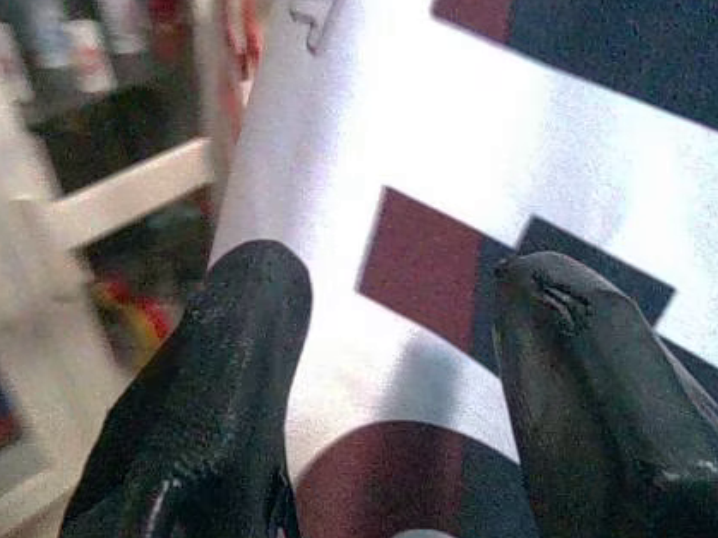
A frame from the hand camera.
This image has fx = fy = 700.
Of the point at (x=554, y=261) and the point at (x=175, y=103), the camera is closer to the point at (x=554, y=261).
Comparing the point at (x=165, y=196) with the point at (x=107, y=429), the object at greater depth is the point at (x=165, y=196).
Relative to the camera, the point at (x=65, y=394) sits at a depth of 33.8 inches.
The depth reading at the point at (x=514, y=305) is 3.6 inches.
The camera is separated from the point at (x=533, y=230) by 5.1 inches.
